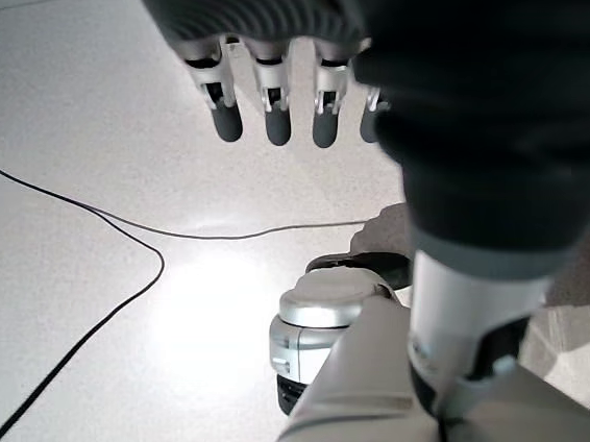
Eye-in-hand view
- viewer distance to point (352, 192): 64cm
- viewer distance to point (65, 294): 69cm
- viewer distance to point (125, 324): 66cm
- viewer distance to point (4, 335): 71cm
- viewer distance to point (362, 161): 65cm
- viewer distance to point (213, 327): 63cm
